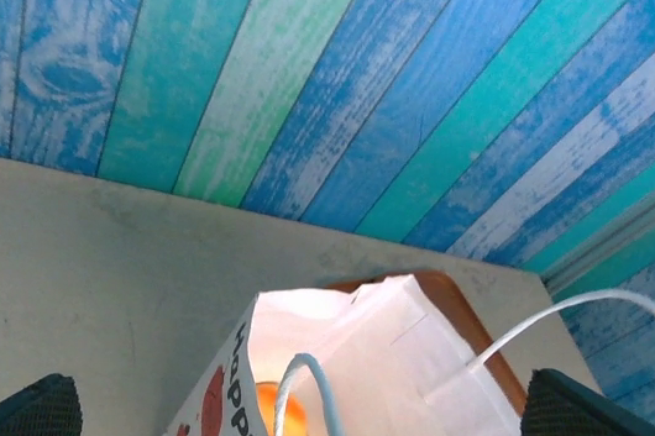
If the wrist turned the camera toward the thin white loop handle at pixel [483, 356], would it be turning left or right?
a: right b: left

a

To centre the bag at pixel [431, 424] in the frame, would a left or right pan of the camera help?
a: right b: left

a

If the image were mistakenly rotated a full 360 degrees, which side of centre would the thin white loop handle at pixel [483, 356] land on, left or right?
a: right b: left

a

